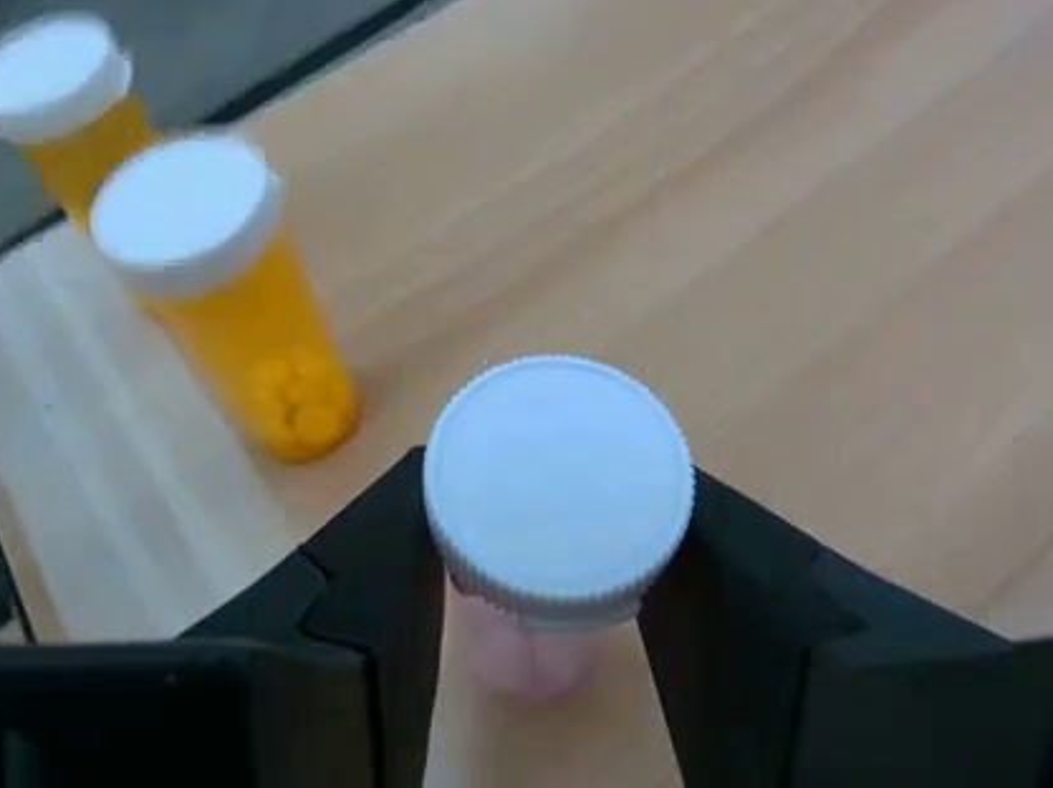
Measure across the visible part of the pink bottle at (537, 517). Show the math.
Physical size: about 2.6 cm
Edges: (428, 447), (647, 587)
Size in the image = sqrt((647 - 428)^2 + (587 - 447)^2) = 260 px
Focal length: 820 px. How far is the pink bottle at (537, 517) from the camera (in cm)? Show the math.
Distance from the camera = focal length * physical size / size in the image = 820 * 2.6 / 260 = 8.2 cm
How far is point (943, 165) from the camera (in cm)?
17.7
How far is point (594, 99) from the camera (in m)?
0.21
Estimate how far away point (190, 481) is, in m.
0.16
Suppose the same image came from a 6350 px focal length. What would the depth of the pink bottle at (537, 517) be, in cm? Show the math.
Distance from the camera = focal length * physical size / size in the image = 6350 * 2.6 / 260 = 63.5 cm
